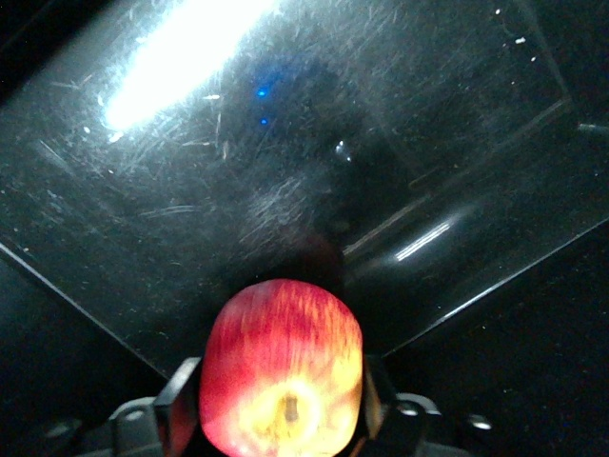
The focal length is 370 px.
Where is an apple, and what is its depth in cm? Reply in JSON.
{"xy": [280, 394], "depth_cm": 12.5}
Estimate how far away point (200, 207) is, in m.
0.166
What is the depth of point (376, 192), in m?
0.170
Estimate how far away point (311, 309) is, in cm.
14.3
